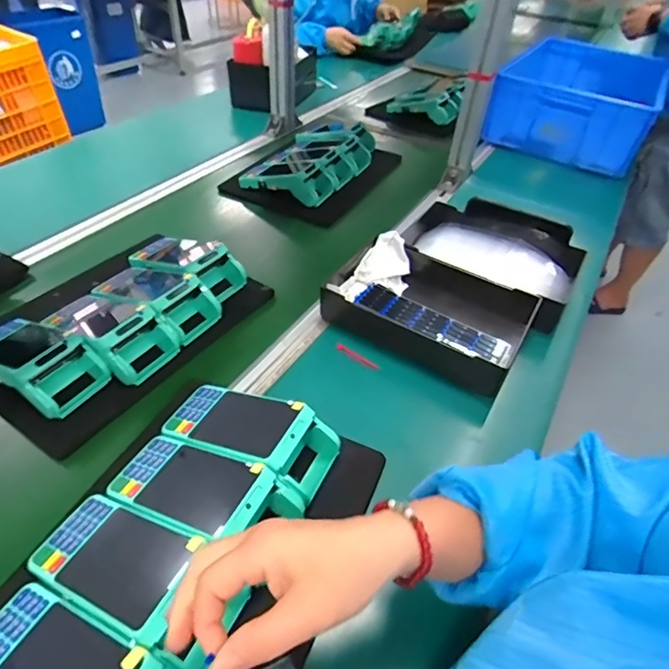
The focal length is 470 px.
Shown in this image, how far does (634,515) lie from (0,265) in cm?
79.5

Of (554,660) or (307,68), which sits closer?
(554,660)

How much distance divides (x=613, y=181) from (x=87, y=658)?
1.16 meters

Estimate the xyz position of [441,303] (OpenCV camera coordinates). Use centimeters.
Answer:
(16.0, -4.6, 70.6)

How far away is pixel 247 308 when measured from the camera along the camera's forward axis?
673 mm

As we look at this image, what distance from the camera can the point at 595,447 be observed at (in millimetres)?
351

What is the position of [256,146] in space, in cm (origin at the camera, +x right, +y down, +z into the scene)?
(-18.6, -44.9, 112.8)

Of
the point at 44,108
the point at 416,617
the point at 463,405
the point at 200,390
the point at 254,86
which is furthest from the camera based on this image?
the point at 44,108

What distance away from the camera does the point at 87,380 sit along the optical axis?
0.55 metres

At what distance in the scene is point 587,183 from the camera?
3.334ft

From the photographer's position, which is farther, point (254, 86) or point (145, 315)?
point (254, 86)

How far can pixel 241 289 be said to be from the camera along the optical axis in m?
0.67

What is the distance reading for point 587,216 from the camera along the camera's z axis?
3.174ft

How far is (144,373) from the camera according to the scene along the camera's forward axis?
1.792 feet

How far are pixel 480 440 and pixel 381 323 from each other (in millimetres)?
187

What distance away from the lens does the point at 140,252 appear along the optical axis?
71.0 centimetres

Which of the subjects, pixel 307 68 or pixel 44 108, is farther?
pixel 44 108

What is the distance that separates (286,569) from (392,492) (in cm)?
34.1

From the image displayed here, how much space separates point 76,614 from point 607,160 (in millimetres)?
1166

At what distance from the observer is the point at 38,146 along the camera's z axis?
4.924ft

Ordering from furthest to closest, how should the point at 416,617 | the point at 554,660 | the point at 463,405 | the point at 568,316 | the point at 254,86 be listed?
the point at 254,86 → the point at 568,316 → the point at 463,405 → the point at 416,617 → the point at 554,660

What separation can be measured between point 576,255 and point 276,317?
1.832 ft

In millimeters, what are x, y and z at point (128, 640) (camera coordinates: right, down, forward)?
(-137, 204, 316)
